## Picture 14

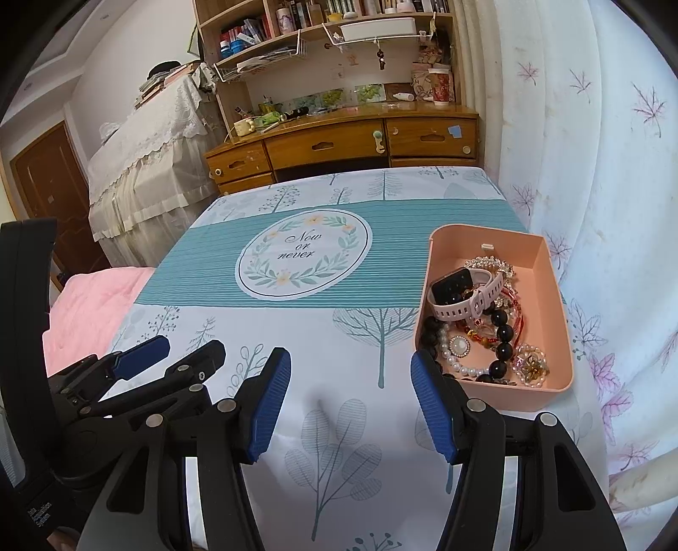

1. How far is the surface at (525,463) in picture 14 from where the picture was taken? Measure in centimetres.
About 5.2 centimetres.
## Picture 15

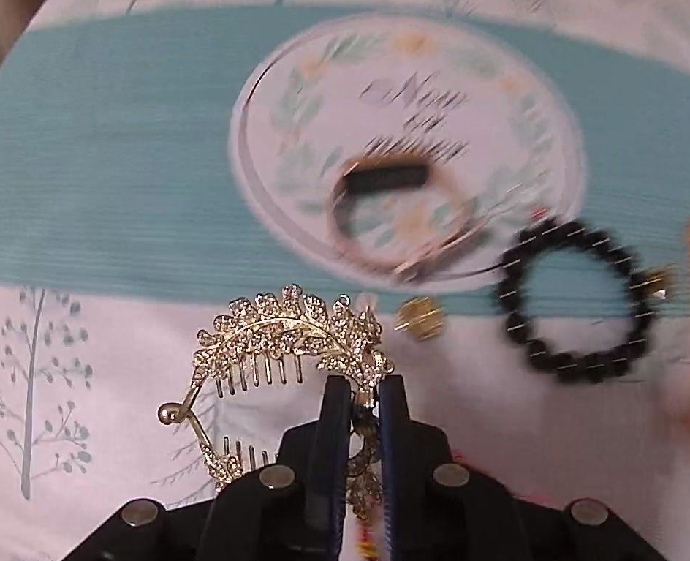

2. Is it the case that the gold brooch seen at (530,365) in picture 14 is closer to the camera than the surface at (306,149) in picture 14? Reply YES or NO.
YES.
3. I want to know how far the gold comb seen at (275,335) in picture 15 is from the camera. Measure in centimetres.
About 13.5 centimetres.
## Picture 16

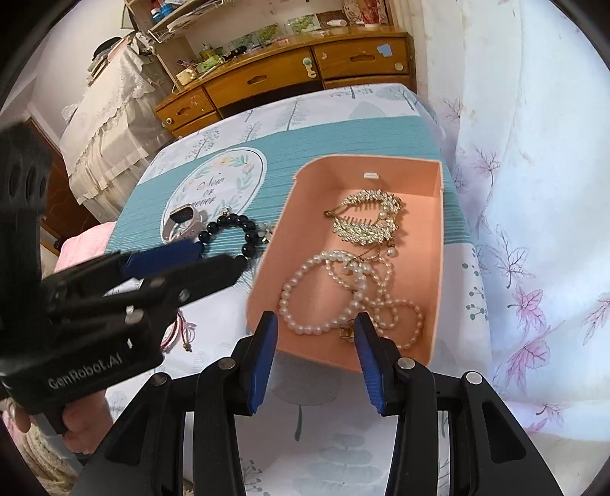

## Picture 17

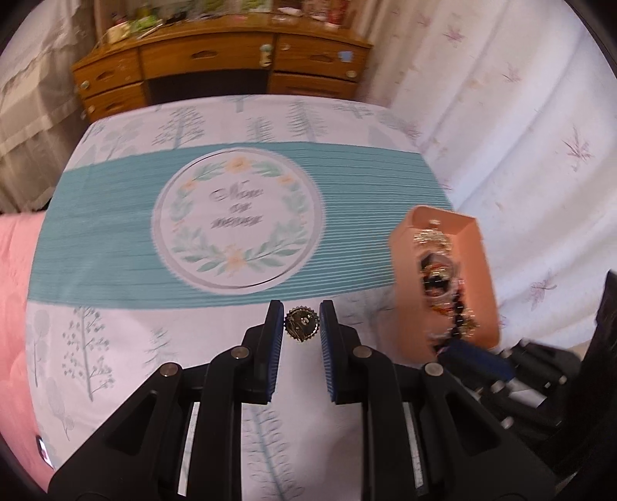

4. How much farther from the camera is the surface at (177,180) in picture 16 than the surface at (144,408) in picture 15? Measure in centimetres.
20.4 centimetres.
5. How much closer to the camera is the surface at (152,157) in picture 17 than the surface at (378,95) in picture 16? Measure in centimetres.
5.9 centimetres.
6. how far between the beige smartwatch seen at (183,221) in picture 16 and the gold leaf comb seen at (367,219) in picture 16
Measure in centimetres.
About 26.3 centimetres.
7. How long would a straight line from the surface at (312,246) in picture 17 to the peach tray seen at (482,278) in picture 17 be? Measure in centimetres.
About 22.8 centimetres.
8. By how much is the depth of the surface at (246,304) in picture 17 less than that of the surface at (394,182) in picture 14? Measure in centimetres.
24.8 centimetres.
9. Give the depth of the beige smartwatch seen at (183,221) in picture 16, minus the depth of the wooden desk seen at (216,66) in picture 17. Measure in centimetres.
-32.3 centimetres.
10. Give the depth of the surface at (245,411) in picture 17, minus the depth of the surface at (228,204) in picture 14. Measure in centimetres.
-39.1 centimetres.
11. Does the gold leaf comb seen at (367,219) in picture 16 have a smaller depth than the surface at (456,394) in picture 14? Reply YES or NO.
NO.
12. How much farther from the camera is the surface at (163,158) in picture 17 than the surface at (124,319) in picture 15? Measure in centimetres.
8.8 centimetres.
